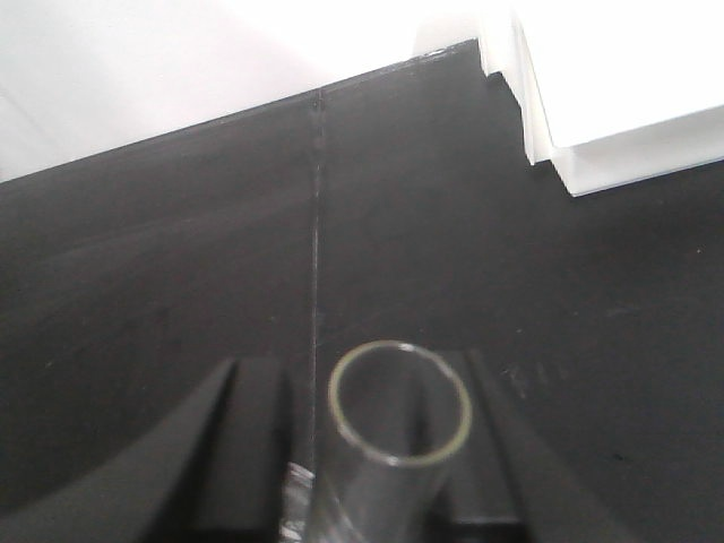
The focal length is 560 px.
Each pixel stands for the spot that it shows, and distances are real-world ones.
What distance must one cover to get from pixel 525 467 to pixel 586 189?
28.7cm

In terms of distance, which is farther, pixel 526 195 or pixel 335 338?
pixel 526 195

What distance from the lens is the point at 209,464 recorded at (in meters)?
0.078

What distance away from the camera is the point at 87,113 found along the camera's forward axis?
22.98 inches

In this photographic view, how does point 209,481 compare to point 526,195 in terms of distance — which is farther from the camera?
point 526,195

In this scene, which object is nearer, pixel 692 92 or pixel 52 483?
pixel 692 92

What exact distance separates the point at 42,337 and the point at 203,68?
29.6 cm

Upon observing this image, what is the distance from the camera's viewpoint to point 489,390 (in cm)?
9.1

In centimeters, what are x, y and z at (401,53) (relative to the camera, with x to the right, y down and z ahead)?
(5.2, -19.3, 54.8)

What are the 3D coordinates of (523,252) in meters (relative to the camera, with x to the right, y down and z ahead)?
(0.098, 0.001, 0.314)

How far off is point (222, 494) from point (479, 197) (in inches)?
12.36

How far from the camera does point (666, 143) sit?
307mm

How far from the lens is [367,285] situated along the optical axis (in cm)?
33.5

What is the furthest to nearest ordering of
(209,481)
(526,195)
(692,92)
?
1. (526,195)
2. (692,92)
3. (209,481)

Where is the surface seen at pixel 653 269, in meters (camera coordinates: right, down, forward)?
(0.151, 0.009, 0.279)

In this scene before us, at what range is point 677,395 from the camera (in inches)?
9.07

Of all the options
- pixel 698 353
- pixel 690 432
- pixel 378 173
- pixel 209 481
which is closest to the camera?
pixel 209 481

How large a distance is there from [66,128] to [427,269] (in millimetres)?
455

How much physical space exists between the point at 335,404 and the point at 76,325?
1.230ft

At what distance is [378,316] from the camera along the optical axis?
314 mm

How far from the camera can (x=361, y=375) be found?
0.281 ft

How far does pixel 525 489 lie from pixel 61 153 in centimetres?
64.9

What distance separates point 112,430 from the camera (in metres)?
0.315
